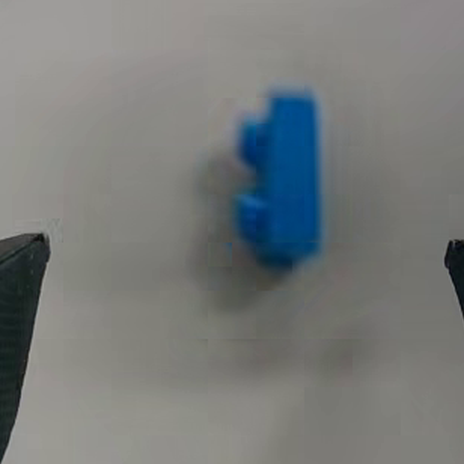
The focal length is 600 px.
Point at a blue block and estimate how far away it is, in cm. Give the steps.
Position in the image: (280, 177)
Edges: (277, 91), (277, 267)
Size in the image = 267 − 91 = 176 px
True size ≈ 3.7 cm
Depth = focal length × true size / size in the image = 600 × 3.7 / 176 = 12.6 cm
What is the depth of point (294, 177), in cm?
12.0
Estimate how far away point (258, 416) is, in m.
0.12
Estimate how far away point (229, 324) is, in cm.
12.2
